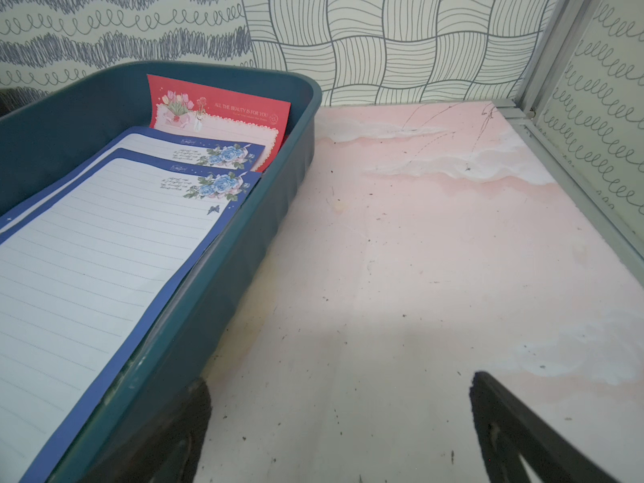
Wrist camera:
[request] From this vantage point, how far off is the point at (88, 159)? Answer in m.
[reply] 0.295 m.
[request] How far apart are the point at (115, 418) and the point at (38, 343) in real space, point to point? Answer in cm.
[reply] 13.3 cm.
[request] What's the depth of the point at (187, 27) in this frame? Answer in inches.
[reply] 13.3 in.
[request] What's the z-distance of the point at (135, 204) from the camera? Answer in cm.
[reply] 25.3 cm.
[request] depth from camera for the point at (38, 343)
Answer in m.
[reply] 0.180 m.
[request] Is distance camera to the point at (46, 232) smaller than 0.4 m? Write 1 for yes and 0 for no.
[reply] 1
